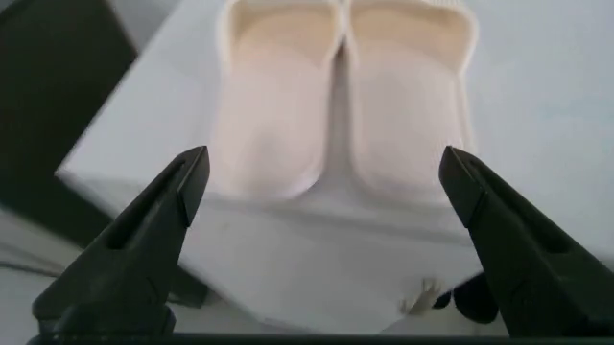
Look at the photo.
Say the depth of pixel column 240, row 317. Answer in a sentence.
In this image, the depth of pixel column 240, row 317 is roughly 83.6 centimeters.
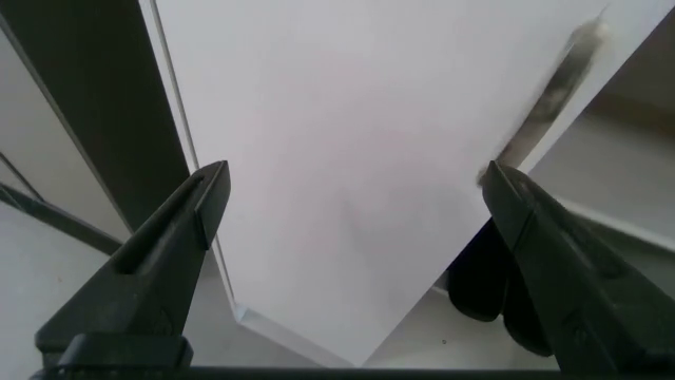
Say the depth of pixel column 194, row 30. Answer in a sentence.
In this image, the depth of pixel column 194, row 30 is roughly 27.4 centimeters.
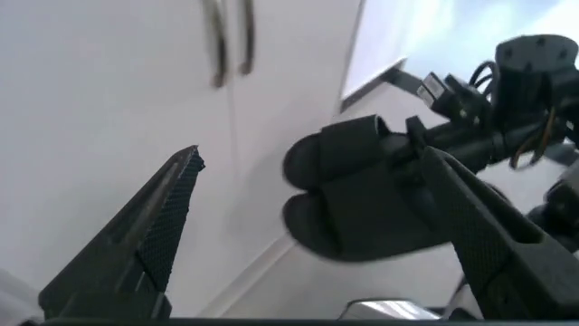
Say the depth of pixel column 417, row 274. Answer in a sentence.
In this image, the depth of pixel column 417, row 274 is roughly 81.9 centimeters.
